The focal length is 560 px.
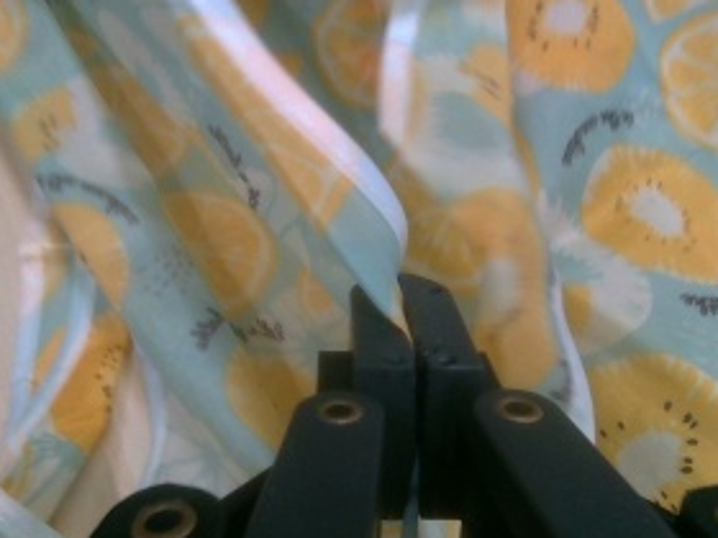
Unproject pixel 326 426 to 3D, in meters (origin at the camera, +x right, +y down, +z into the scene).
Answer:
(-0.004, 0.019, 0.066)

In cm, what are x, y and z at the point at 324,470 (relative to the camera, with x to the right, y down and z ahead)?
(-0.4, 2.2, 6.0)

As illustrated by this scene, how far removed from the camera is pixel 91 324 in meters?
0.167

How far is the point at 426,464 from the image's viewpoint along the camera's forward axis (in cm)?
7.9

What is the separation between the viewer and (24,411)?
0.154m

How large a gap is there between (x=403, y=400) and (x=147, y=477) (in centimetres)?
10.3

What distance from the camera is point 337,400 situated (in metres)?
0.071

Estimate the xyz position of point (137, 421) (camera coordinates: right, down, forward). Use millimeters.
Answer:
(-65, 45, 159)

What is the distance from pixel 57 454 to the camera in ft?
0.469

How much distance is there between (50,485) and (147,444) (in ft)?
0.086

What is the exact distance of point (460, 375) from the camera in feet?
0.255

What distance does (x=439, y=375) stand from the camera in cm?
7.7

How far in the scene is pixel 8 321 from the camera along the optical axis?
0.557ft

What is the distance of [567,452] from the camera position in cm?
6.3
